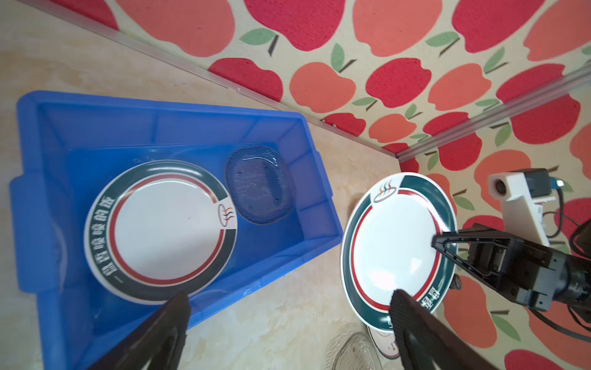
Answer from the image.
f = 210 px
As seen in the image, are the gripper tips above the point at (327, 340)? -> yep
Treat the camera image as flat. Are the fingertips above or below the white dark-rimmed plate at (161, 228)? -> below
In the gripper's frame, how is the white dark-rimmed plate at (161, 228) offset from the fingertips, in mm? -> 175 mm left, 92 mm down and 166 mm forward
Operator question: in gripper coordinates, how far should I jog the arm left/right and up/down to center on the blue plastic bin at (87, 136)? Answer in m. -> 0.242 m left and 0.021 m up
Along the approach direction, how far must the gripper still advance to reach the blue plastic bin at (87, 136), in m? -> around 0.186 m
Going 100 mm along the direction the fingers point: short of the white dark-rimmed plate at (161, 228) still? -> yep
